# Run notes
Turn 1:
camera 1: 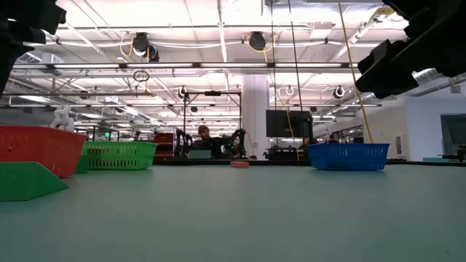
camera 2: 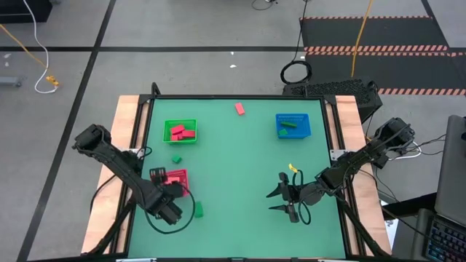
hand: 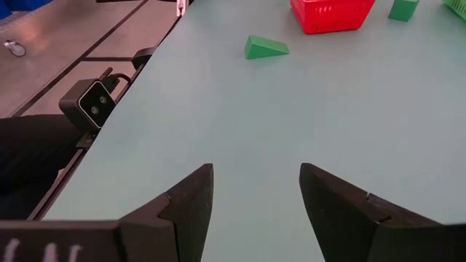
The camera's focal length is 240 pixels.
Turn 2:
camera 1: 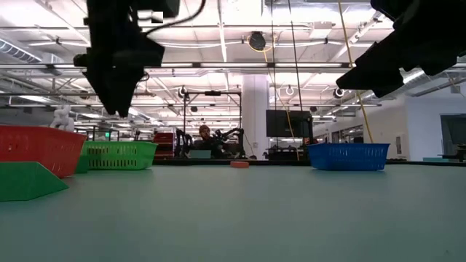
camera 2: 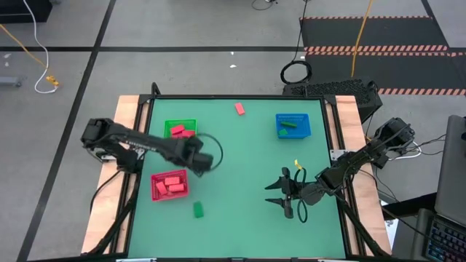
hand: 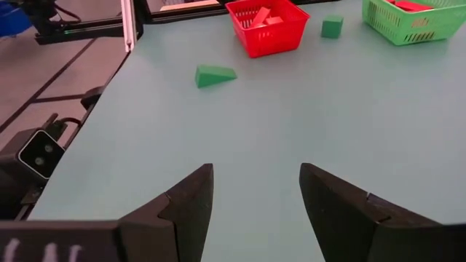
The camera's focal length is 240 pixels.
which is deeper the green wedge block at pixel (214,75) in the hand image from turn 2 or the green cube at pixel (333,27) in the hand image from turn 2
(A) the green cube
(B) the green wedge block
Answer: A
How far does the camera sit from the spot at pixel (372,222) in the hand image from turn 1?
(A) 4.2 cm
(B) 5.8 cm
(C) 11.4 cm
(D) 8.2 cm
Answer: B
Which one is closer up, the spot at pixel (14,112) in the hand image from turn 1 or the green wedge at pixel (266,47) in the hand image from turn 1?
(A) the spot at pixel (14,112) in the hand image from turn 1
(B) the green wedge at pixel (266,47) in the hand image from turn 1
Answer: B
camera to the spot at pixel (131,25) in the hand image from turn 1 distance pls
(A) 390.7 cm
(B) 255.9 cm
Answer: B
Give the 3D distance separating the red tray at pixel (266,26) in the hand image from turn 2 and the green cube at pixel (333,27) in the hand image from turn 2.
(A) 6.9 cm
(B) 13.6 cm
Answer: B
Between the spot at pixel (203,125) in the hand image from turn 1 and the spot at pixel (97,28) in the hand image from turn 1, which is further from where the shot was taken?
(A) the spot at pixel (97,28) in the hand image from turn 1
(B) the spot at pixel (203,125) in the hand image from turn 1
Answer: A
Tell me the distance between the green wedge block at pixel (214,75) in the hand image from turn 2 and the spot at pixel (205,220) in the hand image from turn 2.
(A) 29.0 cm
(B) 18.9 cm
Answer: A
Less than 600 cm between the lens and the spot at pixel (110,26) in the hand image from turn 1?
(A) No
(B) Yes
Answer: B
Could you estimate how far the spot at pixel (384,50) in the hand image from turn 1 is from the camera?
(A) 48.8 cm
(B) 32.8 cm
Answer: B
